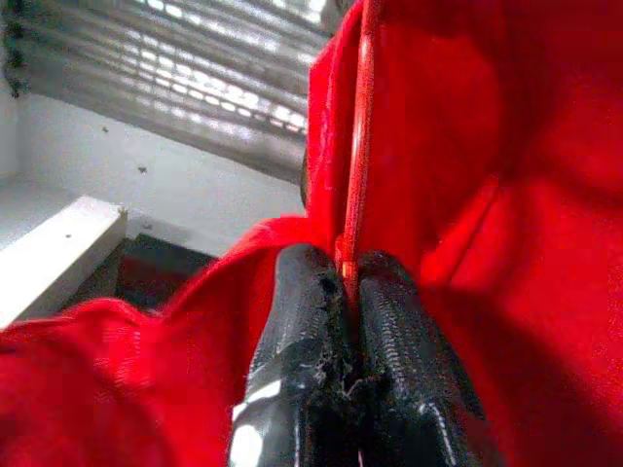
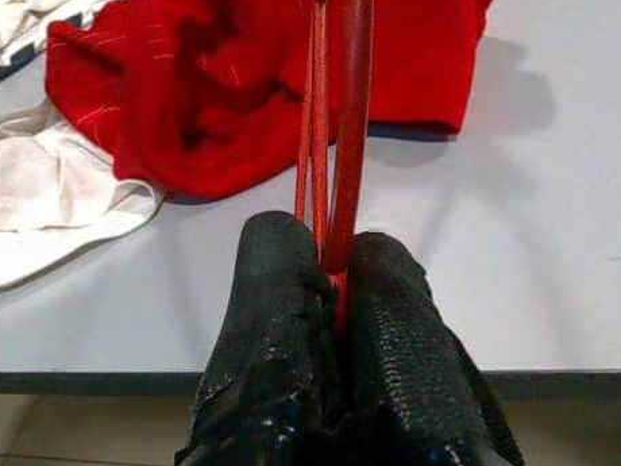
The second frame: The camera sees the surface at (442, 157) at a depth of 25 cm.
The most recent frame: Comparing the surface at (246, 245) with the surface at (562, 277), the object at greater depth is the surface at (562, 277).
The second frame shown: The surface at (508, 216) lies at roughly 22 cm from the camera.
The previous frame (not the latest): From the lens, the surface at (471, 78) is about 14 cm away.
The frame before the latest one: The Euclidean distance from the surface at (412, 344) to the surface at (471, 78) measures 11 cm.
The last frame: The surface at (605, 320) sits 18 cm from the camera.
